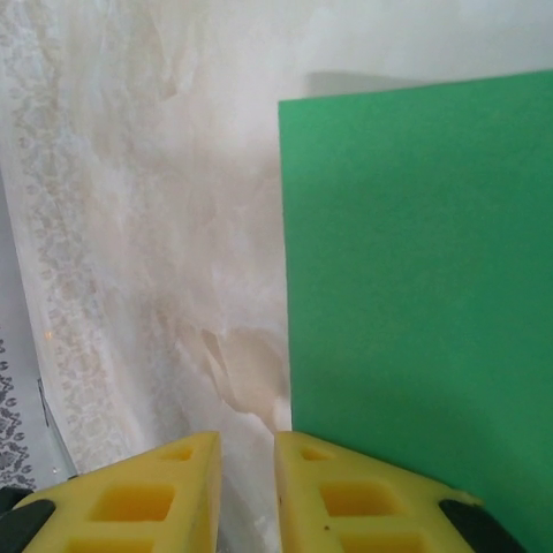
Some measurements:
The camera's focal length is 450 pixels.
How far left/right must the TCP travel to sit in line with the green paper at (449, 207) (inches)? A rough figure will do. Right: 1in
